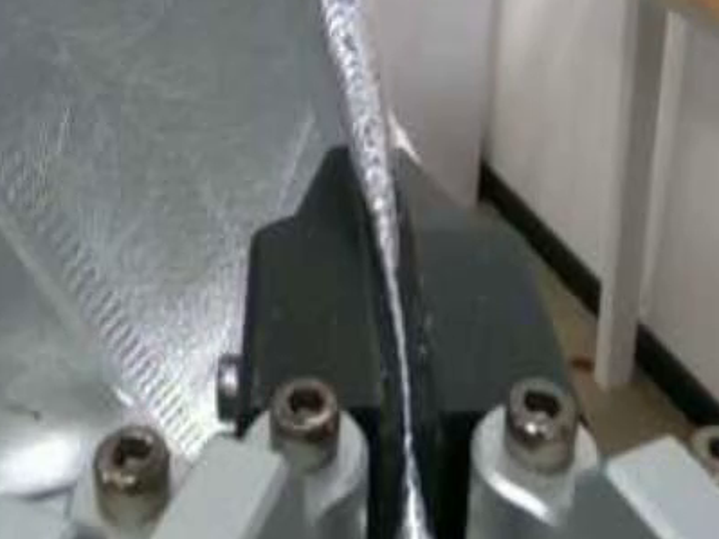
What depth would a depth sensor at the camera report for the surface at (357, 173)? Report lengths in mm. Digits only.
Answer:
128
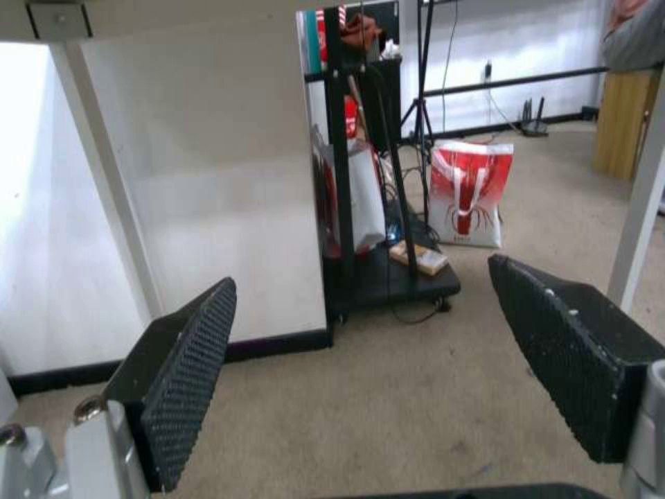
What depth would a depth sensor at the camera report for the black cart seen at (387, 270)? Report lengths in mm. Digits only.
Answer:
1145
